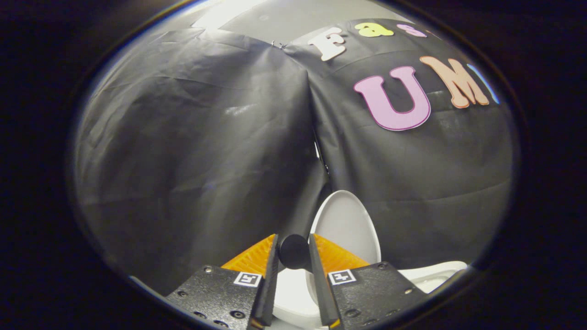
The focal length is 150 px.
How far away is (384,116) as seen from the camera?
398 mm

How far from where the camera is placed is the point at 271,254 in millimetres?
102

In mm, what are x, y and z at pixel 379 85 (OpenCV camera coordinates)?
(293, -342, 384)

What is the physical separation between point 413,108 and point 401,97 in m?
0.061

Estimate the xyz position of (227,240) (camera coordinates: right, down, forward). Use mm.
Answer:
(-169, 200, 285)

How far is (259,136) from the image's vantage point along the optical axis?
41.2 centimetres

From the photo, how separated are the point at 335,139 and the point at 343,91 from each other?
0.225 metres

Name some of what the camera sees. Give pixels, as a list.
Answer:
- round black knob (293,250)
- white oval plastic toilet lid (349,224)
- black cloth wall (192,151)

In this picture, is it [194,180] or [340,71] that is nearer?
[194,180]

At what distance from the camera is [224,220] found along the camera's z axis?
30.0cm

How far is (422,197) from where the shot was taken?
325 millimetres

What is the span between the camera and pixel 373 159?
43.3 centimetres

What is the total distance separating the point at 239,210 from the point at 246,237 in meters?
0.082

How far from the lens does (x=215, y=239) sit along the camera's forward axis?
0.889 ft

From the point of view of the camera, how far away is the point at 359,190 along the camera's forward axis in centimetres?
46.8

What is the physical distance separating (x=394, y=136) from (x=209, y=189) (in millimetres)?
556

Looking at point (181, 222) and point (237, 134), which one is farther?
point (237, 134)
